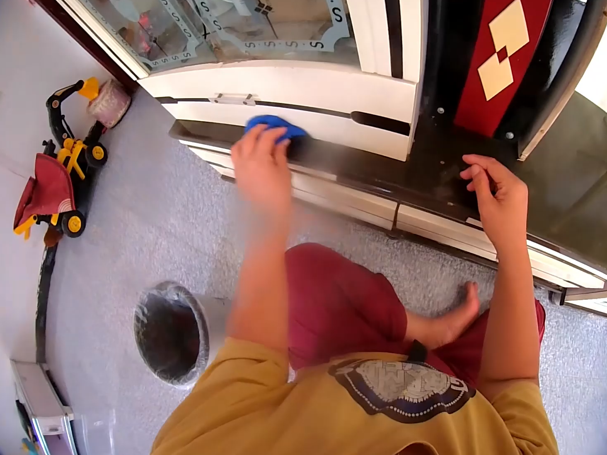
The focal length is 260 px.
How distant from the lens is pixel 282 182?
36.3 cm

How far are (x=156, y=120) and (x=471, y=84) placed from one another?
1.493m

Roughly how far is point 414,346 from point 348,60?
51.4 centimetres

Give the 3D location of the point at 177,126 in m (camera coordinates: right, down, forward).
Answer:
(-0.324, -0.253, 0.555)

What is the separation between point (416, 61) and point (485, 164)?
17.0cm

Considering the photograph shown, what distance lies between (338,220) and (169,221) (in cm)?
67.6

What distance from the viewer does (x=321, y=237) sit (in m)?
0.746

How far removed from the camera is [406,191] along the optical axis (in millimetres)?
389

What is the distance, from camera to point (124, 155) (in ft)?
3.943

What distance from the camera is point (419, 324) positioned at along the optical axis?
567 mm

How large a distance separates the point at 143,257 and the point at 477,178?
1.139 meters

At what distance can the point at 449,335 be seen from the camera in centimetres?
51.8

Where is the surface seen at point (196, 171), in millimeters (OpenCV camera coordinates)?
(-441, -228, 968)

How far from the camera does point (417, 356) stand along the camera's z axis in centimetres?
40.6

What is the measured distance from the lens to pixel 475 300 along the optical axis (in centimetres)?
52.7

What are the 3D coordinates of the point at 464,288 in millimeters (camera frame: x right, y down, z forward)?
(445, 174, 593)

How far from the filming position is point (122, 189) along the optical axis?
3.665 feet
